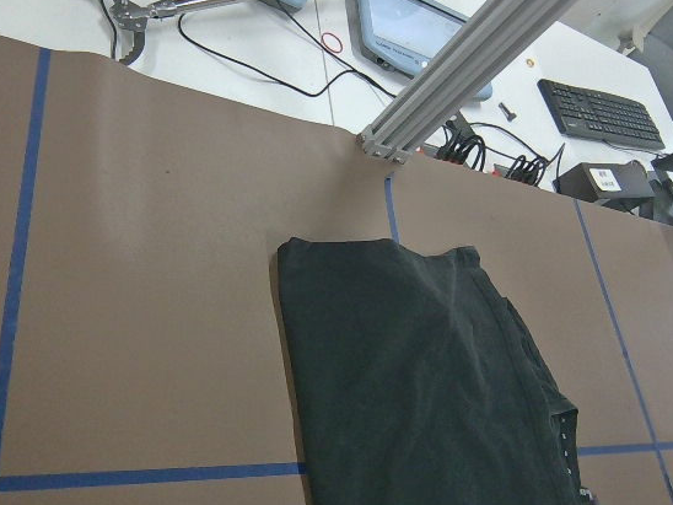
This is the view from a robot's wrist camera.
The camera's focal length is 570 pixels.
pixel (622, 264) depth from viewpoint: 95.2 centimeters
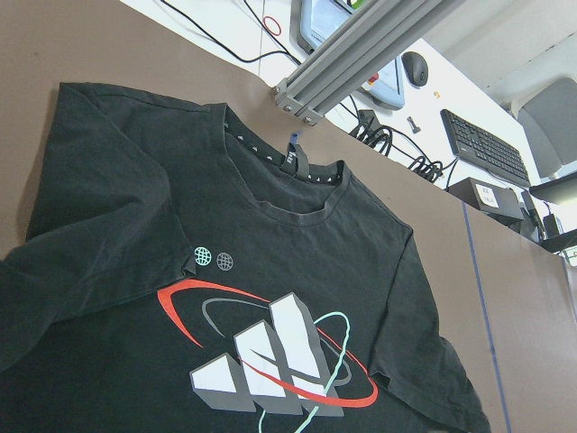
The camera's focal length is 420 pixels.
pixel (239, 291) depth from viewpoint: 39.3 centimeters
